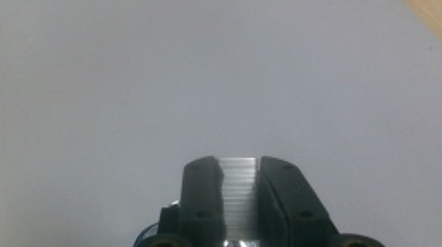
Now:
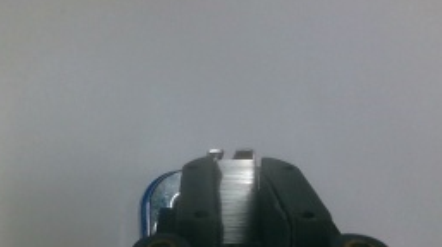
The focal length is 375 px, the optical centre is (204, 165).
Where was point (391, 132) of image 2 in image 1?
[320, 141]
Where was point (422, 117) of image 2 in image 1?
[341, 121]
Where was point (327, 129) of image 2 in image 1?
[268, 154]
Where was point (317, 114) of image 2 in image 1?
[256, 143]
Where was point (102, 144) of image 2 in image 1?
[88, 219]
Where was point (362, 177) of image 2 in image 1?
hidden
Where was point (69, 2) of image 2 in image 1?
[31, 109]
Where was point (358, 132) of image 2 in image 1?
[293, 149]
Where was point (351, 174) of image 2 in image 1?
hidden
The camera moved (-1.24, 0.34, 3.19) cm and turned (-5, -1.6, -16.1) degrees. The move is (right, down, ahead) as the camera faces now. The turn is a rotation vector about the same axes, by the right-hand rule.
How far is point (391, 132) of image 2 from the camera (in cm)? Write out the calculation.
Match in image 1: (320, 141)
Lens distortion: small
Corrected for the turn = (320, 141) rotated by (5, 1.6, 16.1) degrees = (339, 143)
Disparity in x = 339 - 391 = -52 px
Pixels from centre = 339 - 204 = 135 px
Depth = (focal length * move right - pixels from centre * move ahead) / disparity = (375 * (-1.24) - 135 * 3.19) / (-52) = (-465 - 430.65) / (-52) = -895.65 / (-52) = 17.2 cm
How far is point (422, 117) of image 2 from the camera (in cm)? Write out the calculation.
Match in image 1: (341, 121)
Lens distortion: small
Corrected for the turn = (341, 121) rotated by (5, 1.6, 16.1) degrees = (366, 129)
Disparity in x = 366 - 422 = -56 px
Pixels from centre = 366 - 204 = 162 px
Depth = (focal length * move right - pixels from centre * move ahead) / disparity = (375 * (-1.24) - 162 * 3.19) / (-56) = (-465 - 516.78) / (-56) = -981.78 / (-56) = 17.5 cm
